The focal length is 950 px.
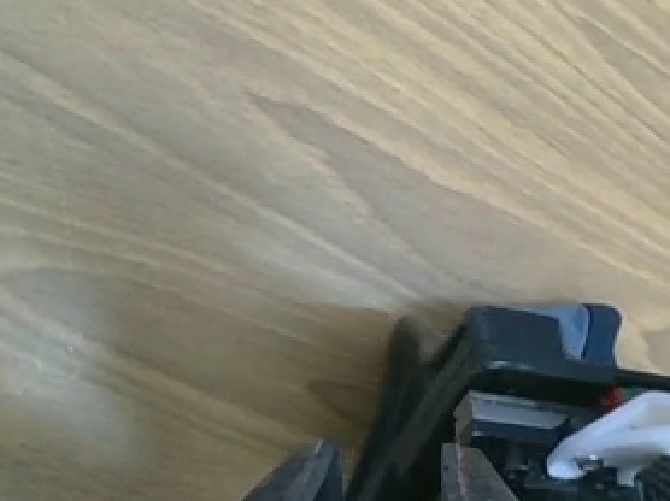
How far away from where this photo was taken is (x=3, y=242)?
0.252 meters

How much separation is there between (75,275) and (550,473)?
14.0 centimetres

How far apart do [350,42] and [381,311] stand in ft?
0.283

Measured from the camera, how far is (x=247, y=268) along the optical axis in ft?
0.939

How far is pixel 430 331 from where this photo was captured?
1.014ft

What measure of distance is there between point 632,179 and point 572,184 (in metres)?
0.033

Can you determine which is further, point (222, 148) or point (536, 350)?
point (222, 148)

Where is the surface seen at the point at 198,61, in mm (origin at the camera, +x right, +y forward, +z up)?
(-38, 281, 53)

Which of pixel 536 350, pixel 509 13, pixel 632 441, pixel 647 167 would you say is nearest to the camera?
pixel 632 441

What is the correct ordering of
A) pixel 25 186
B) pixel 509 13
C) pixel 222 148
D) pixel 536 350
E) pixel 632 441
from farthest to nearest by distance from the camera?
pixel 509 13 → pixel 222 148 → pixel 25 186 → pixel 536 350 → pixel 632 441

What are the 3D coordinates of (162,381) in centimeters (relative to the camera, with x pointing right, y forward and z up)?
(-4.9, 27.2, -3.8)

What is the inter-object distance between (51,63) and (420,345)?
12.9 cm

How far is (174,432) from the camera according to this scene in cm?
27.2

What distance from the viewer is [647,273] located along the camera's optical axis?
0.376 m

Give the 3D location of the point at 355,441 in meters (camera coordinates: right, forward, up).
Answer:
(0.007, 0.303, -0.062)

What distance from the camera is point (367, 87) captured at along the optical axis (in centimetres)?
31.0

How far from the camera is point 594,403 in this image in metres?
0.193

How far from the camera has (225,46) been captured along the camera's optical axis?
0.937 feet

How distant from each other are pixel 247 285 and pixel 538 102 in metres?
0.135

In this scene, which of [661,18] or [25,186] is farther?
[661,18]

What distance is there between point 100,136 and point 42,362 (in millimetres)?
63

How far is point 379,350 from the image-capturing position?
30.9cm

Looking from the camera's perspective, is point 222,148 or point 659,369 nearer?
point 222,148
